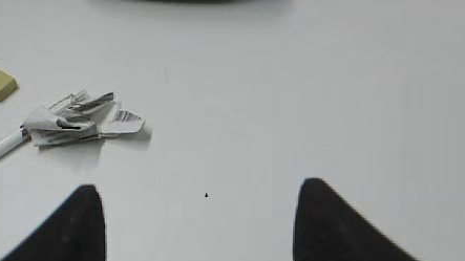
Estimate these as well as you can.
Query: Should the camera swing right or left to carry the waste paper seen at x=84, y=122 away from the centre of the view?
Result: Right
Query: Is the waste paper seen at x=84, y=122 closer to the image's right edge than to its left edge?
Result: No
